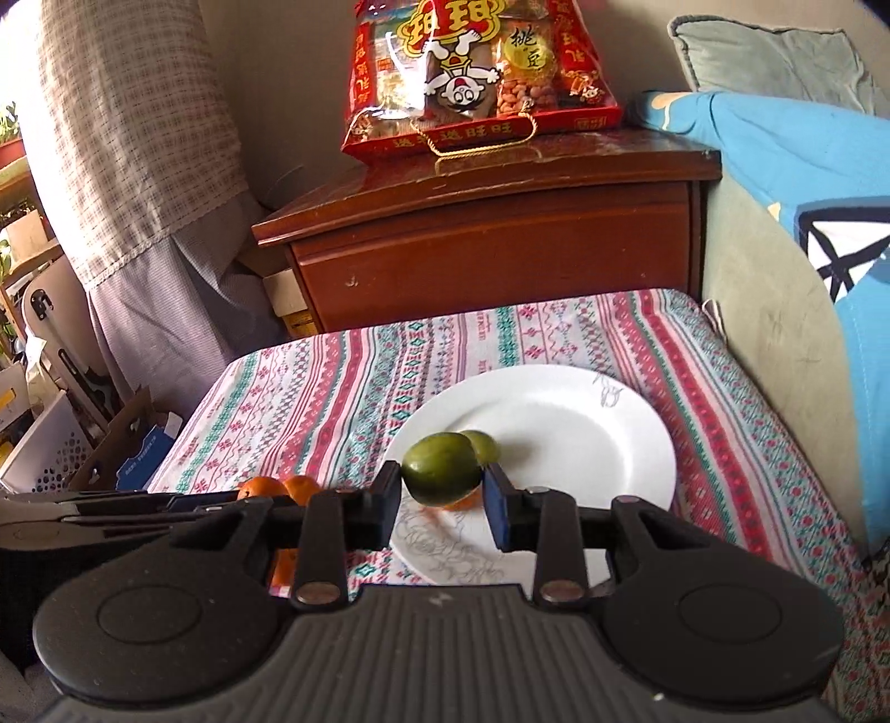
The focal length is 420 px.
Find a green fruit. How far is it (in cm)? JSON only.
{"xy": [440, 470], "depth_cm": 13.8}
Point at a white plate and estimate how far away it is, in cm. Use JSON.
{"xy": [573, 430], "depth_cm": 29.2}
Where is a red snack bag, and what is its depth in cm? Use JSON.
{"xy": [443, 74], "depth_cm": 44.3}
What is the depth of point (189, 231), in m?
0.53
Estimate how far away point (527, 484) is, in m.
0.27
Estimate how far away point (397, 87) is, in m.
0.47
